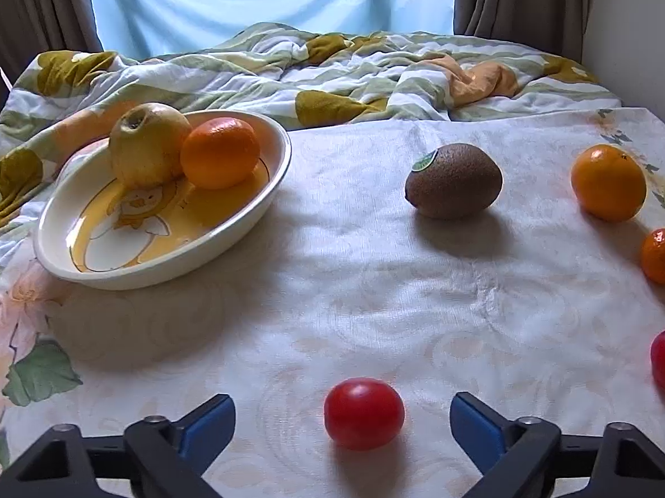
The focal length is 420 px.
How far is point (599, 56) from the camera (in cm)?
94.1
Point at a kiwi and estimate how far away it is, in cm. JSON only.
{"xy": [453, 182], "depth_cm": 23.3}
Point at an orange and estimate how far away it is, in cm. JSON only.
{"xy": [219, 153], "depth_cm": 25.5}
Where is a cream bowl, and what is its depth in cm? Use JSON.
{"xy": [242, 228], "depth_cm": 23.1}
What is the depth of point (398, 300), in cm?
21.8
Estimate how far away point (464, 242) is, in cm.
24.1
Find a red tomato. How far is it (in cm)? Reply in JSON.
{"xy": [363, 413], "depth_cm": 15.9}
